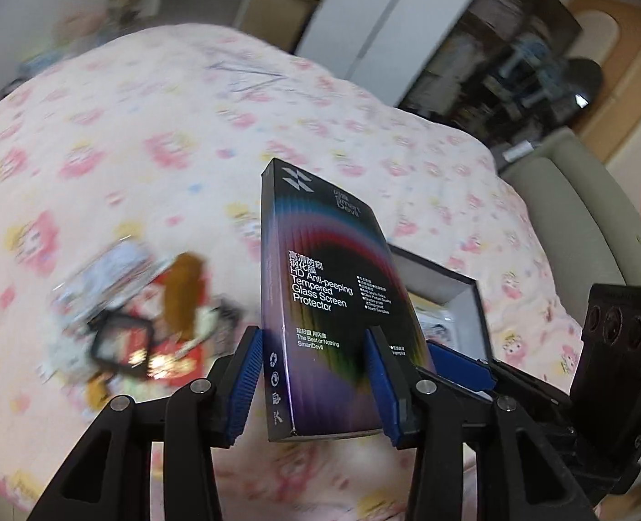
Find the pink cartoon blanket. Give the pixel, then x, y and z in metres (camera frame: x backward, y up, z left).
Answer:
(131, 170), at (-0.344, 0.140, 0.289)

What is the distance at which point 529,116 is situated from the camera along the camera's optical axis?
1425 millimetres

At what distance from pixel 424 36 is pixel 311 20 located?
2.325 ft

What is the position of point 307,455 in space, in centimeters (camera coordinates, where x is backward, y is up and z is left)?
(-26.5, -22.2, 1.3)

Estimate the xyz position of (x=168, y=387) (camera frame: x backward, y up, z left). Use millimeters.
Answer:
(-243, -134, 159)

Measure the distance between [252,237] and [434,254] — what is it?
39.2 cm

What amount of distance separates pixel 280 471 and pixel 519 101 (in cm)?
230.8

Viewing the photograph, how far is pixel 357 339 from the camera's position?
0.393ft

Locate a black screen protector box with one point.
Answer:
[326,301]

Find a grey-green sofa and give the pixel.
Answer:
[577,219]

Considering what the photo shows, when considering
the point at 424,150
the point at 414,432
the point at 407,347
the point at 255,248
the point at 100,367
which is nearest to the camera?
the point at 414,432

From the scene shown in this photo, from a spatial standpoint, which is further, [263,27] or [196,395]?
[263,27]

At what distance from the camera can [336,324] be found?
117mm

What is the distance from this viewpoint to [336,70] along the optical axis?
153.7 cm

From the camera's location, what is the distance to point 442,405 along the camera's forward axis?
6.7cm

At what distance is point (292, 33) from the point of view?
1.399 meters

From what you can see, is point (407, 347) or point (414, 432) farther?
point (407, 347)

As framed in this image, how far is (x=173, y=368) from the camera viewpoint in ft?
0.836

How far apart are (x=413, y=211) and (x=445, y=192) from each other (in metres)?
0.231

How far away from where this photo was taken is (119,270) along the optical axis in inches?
10.78
